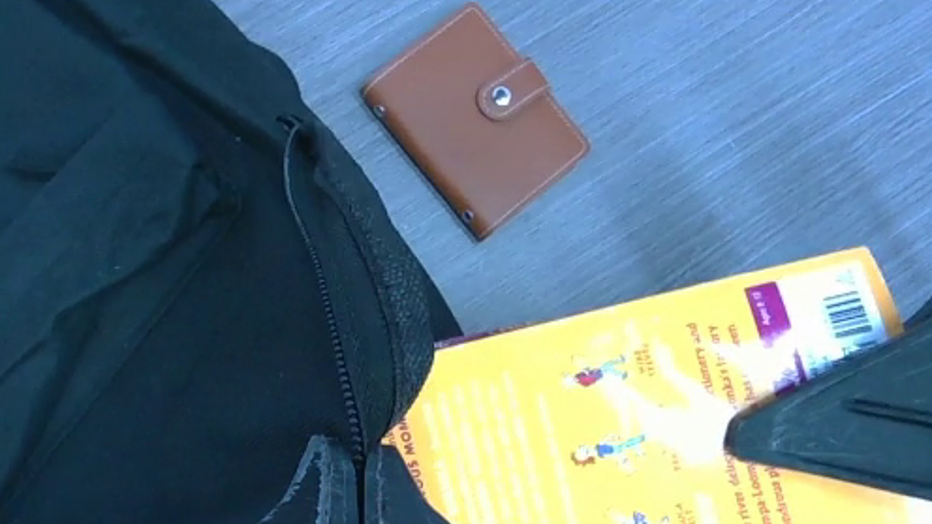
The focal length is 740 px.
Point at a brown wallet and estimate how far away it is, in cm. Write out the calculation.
Location: (472, 109)
Edge pixels: (419, 44), (538, 192)
Apparent size = √((538 − 419)² + (192 − 44)²) = 190 px
Physical size ≈ 10.1 cm
Distance from the camera = focal length × physical size / apparent size = 740 × 10.1 / 190 = 39.3 cm
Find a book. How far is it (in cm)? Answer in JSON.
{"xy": [564, 438], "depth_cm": 25.5}
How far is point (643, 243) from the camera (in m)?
0.411
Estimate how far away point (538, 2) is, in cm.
41.0
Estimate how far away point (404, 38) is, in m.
0.403
